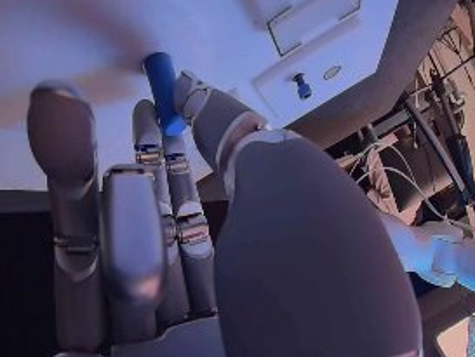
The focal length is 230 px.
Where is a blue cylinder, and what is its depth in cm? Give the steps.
Location: (159, 70)
Endpoints: (155, 53), (175, 134)
Size in pixels = sqrt((175 - 155)^2 + (134 - 53)^2) = 83 px
Physical size ≈ 4.1 cm
Distance = focal length * physical size / size in pixels = 230 * 4.1 / 83 = 11.4 cm
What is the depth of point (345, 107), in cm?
40.0
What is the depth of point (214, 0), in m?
0.120
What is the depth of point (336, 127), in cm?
50.6
